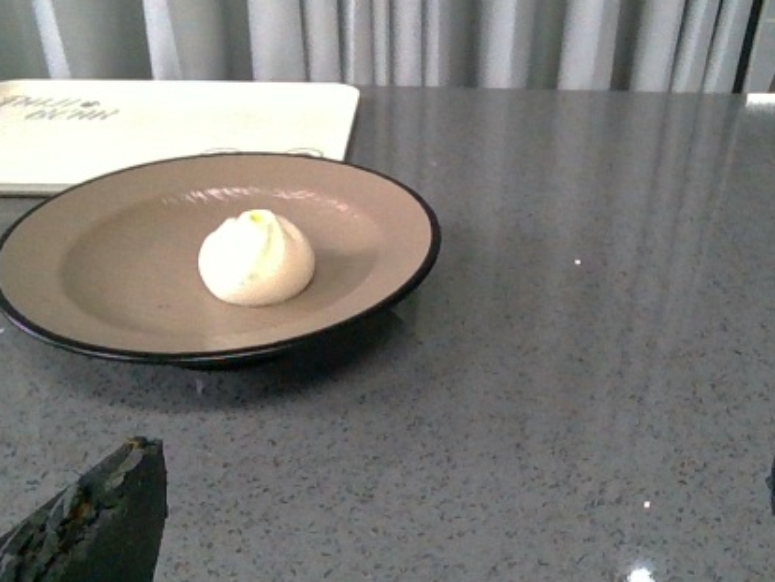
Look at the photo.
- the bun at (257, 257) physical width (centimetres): 5.7
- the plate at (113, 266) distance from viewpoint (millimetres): 394
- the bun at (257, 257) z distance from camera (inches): 14.1
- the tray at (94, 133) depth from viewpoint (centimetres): 65.2
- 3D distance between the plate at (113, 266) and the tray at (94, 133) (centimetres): 30.9
